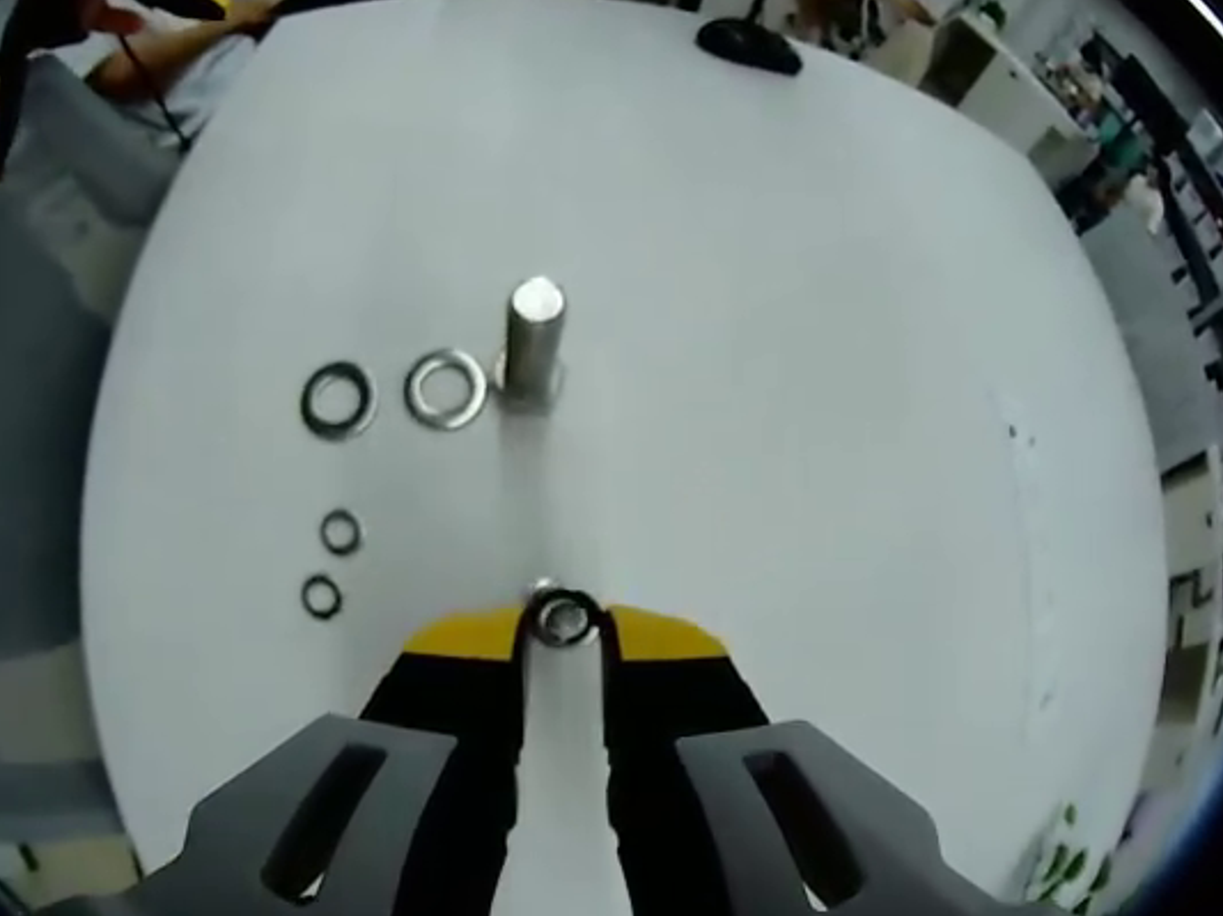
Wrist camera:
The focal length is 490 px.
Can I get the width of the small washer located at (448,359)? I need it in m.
0.036 m

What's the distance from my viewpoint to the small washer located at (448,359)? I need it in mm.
210 mm

